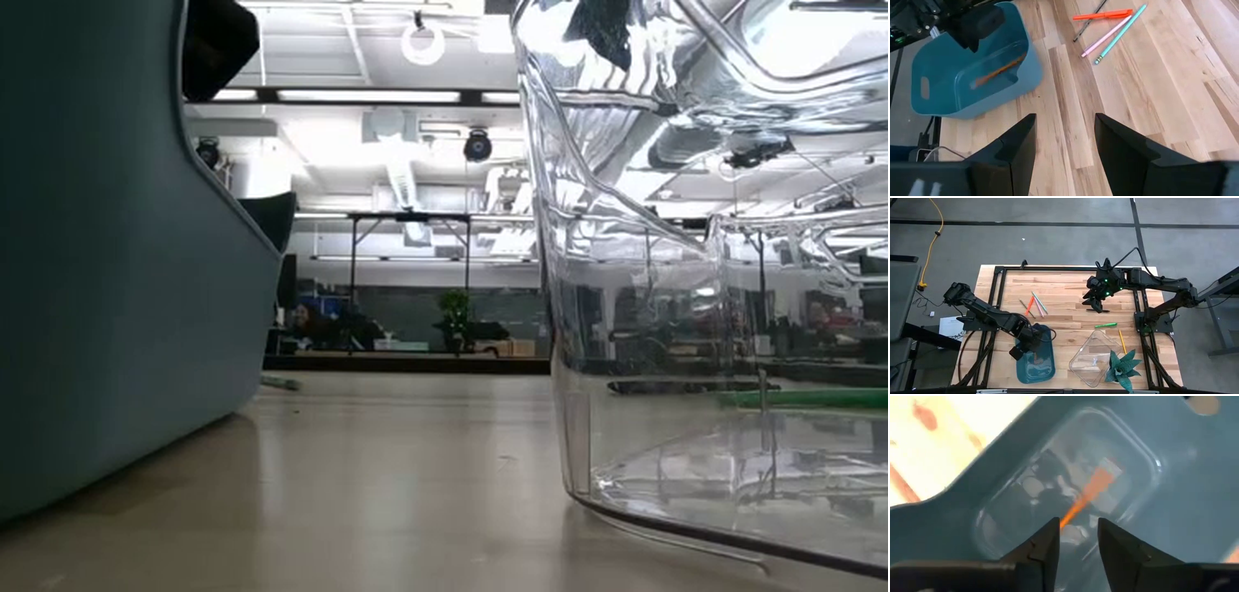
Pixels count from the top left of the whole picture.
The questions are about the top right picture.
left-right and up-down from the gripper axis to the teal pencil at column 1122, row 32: Right by 15 cm and up by 2 cm.
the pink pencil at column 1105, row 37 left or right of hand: Right.
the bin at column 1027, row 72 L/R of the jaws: Left.
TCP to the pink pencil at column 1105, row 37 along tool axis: 36 cm.
